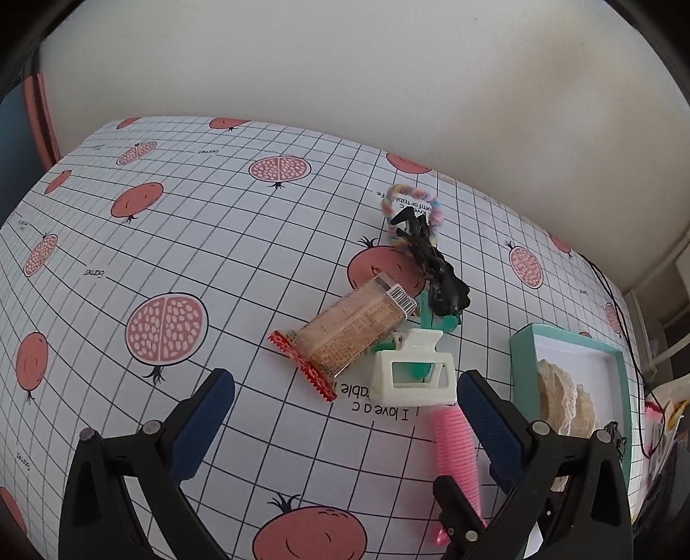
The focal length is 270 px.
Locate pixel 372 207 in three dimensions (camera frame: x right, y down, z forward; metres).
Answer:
(0.030, -0.091, 0.261)

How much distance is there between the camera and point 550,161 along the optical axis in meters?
0.280

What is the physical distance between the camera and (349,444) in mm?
146

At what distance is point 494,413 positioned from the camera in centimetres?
7.2

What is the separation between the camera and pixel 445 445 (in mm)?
139

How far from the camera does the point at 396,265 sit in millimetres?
225

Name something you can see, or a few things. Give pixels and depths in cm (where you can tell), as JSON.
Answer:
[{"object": "pastel hair tie", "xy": [394, 202]}, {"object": "snack packet", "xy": [351, 329], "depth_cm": 16.0}, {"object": "green clip", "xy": [435, 318], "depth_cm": 18.9}]

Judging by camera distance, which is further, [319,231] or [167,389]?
[319,231]

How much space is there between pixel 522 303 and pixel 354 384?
201mm

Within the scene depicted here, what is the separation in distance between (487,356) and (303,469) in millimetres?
167

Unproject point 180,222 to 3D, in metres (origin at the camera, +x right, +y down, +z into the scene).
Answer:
(-0.154, -0.070, 0.209)

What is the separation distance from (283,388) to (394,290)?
9.8 cm

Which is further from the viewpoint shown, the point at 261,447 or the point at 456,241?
the point at 456,241

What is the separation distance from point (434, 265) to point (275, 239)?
0.133 metres

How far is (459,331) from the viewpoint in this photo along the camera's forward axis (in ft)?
0.667

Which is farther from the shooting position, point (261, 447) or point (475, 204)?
point (475, 204)

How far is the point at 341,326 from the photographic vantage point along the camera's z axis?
0.159 meters

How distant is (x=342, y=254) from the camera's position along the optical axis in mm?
221
